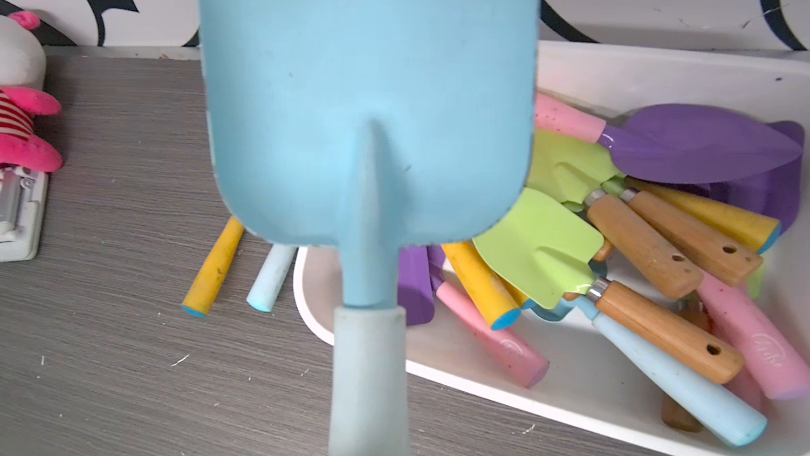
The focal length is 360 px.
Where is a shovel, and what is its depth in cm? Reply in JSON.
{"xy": [678, 143], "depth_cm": 25.7}
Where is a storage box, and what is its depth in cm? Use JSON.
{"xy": [595, 69], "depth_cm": 27.6}
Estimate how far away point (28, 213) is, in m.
0.45
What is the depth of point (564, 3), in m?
0.33
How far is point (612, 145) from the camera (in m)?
0.28
